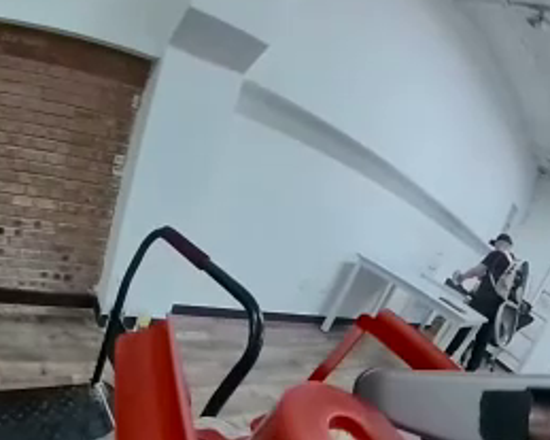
- the spot at column 294, row 192 depth (from camera): 2.30 m
- sensor-to-spot at column 357, row 209 distance: 2.78 m
- additional distance the spot at column 277, row 370 beyond the spot at column 183, row 47: 0.47 m
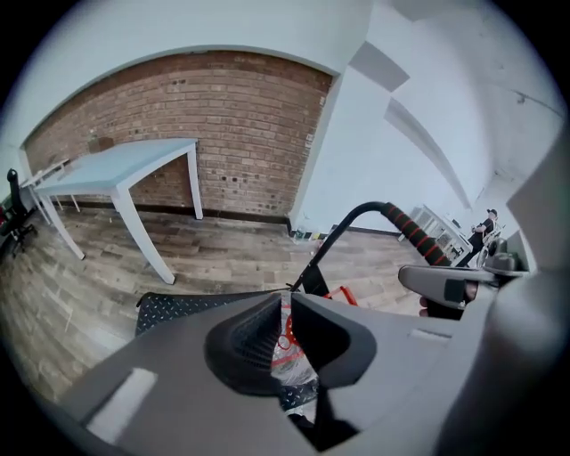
- the spot at column 206, row 254 depth (from camera): 0.97 m
- sensor-to-spot at column 383, row 147 distance: 1.01 m
- additional distance the spot at column 377, row 284 beyond the spot at column 226, row 268: 0.19 m
